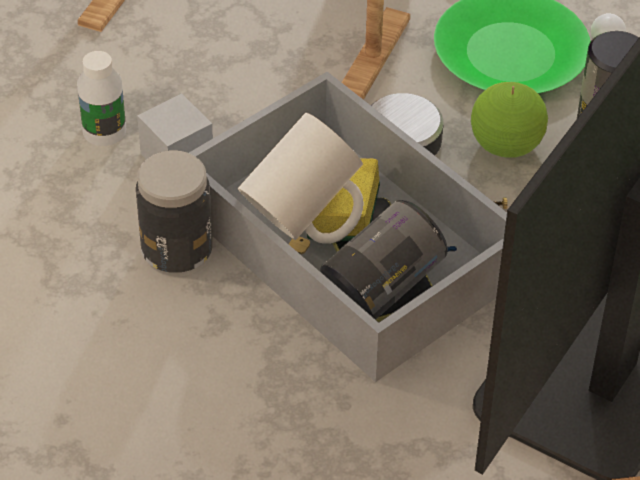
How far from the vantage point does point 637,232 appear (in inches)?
62.24

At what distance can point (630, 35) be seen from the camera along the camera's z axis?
1.93 metres

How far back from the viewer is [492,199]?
1.94m

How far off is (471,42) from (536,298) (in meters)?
0.71

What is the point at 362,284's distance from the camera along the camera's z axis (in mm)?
1762

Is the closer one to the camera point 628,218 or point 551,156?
point 551,156

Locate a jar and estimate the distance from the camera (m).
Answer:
(174, 211), 1.796 m

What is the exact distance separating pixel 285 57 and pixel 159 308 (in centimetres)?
39.0

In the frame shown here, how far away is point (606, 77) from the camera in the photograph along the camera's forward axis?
1908 millimetres

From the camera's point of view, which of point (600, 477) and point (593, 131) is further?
point (600, 477)

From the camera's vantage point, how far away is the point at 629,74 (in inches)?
55.30

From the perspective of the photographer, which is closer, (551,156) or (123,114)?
(551,156)

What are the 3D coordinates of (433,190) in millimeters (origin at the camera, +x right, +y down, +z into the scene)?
(117, -51, 1896)

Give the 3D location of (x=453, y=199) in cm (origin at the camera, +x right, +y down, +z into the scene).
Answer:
(13.6, -4.1, 187.4)

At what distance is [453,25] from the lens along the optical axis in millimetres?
2103

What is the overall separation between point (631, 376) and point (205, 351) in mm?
412

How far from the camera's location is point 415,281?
5.900ft

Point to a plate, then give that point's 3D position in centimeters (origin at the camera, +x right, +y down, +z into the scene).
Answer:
(512, 42), at (21.9, -22.5, 210.0)

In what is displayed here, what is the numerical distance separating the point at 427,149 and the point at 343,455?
15.40 inches
